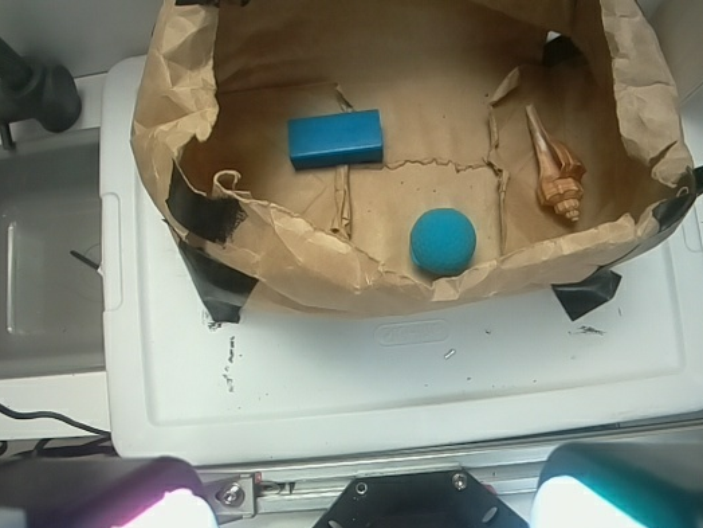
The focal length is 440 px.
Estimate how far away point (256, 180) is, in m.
0.298
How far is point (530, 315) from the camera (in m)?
0.286
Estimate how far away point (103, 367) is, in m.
0.297
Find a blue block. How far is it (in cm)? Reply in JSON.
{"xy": [348, 137], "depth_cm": 28.4}
